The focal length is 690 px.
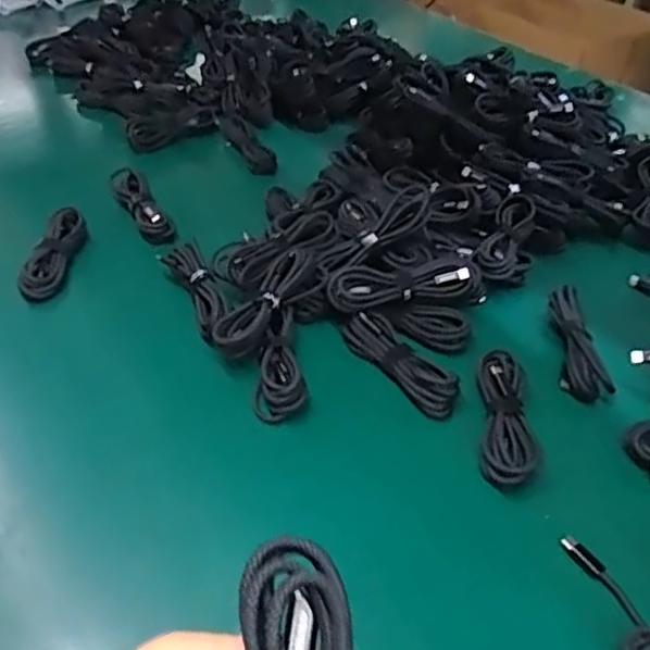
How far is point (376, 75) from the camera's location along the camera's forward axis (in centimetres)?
85.6

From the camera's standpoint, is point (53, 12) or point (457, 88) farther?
point (53, 12)

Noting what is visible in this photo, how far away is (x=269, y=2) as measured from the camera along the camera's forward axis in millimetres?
1468

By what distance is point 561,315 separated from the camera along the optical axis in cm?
53.5

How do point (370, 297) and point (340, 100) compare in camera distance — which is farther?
point (340, 100)

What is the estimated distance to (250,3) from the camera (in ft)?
4.677

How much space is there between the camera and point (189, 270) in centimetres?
55.0

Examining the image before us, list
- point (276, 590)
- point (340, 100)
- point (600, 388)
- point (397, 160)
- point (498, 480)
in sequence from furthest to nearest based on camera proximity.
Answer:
point (340, 100)
point (397, 160)
point (600, 388)
point (498, 480)
point (276, 590)

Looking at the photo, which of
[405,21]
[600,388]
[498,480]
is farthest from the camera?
[405,21]

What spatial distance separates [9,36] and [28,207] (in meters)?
0.726

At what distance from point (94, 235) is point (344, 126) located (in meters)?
0.349

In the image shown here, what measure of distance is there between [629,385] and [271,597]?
1.294ft

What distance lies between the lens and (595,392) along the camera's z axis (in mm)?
493

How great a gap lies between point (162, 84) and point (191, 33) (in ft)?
0.714

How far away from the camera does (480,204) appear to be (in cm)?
61.4

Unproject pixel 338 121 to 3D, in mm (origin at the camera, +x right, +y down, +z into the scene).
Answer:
(17, -255, 864)

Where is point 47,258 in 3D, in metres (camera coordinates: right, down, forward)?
(-0.234, -0.056, 0.580)

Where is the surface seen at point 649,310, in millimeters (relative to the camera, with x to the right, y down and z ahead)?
(274, -12, 582)

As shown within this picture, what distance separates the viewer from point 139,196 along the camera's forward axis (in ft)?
2.176

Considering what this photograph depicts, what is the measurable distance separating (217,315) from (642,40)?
256.0cm

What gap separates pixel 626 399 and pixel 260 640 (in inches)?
15.47

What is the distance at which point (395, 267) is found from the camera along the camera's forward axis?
54.7 centimetres

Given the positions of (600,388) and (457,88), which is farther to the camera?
(457,88)
